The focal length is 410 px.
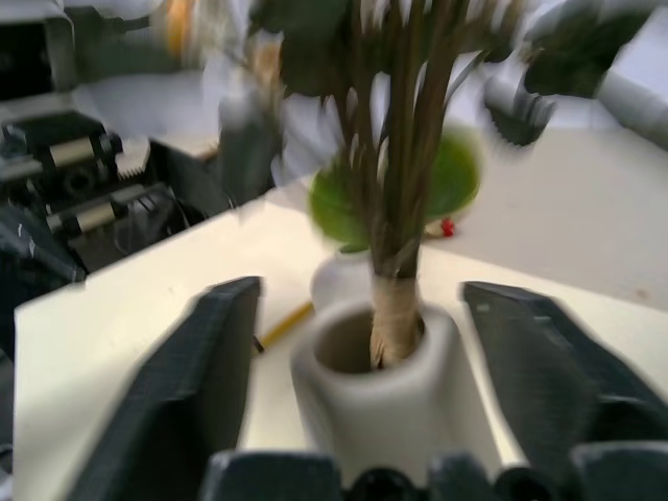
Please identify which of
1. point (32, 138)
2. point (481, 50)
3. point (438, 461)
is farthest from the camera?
point (32, 138)

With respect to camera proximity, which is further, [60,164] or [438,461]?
[60,164]

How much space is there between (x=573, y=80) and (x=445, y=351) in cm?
10.1

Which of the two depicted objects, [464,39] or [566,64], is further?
[566,64]

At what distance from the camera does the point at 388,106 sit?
87 mm

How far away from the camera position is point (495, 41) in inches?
3.55

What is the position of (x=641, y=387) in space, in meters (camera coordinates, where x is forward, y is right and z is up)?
(0.062, 0.047, -0.021)

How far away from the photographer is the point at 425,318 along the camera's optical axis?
0.105m

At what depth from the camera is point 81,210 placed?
0.194 meters

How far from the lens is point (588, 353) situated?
0.214 ft

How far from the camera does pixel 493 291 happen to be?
9.0cm

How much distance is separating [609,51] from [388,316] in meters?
0.108

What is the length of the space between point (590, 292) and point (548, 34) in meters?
0.253

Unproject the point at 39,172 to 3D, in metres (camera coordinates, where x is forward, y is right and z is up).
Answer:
(0.178, -0.126, 0.034)

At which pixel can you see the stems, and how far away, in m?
(397,262), 0.097 m

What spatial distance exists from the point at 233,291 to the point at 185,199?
0.124 m

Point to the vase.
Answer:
(376, 391)

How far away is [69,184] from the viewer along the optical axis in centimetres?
18.9

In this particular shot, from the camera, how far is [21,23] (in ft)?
0.552
